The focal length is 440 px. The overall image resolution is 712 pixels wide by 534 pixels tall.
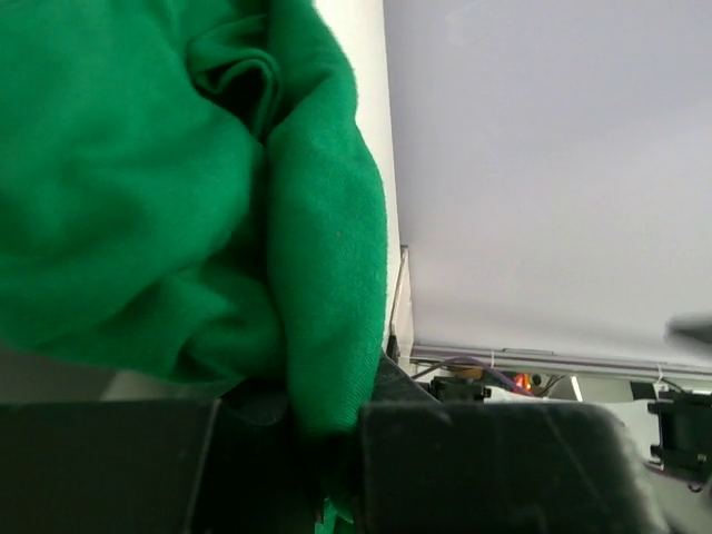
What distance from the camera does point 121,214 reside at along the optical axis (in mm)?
78

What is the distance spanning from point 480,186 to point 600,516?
0.733 metres

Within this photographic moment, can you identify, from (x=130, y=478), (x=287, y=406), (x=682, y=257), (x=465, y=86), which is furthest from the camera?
(x=682, y=257)

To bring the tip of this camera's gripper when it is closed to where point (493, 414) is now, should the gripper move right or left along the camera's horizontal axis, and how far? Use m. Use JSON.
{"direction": "right", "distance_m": 0.016}

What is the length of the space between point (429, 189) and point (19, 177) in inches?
27.73

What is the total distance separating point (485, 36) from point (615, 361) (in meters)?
0.741

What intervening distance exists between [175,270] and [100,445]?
59mm

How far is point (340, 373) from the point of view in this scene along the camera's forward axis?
8.4 cm

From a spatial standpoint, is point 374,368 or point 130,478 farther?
point 374,368

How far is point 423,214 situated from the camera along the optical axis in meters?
0.777

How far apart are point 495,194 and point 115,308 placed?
0.713m

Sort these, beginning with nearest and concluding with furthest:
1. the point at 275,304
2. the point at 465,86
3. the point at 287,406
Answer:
1. the point at 287,406
2. the point at 275,304
3. the point at 465,86

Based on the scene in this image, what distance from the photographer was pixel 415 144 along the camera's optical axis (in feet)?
2.264

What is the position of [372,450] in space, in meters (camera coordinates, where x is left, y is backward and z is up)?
(-0.001, -0.032, -0.013)

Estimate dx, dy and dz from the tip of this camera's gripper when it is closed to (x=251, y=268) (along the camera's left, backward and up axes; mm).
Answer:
(19, 49, 17)

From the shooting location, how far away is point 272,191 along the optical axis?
100 mm

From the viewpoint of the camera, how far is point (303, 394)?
0.083 metres

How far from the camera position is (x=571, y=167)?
670 mm

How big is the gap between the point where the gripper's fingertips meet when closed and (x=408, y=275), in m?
0.730

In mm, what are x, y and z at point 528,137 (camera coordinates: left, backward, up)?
(-255, -651, 204)

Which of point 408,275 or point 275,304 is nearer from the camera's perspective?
point 275,304

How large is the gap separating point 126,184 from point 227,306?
0.030 metres

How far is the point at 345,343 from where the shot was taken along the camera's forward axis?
8.7 centimetres

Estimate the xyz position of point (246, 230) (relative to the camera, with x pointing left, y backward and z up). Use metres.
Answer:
(0.026, -0.100, 0.010)

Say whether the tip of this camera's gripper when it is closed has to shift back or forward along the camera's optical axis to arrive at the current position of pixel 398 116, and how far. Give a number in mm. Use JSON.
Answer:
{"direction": "forward", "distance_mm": 513}

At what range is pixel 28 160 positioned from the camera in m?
0.072

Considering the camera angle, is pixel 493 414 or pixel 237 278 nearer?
pixel 493 414
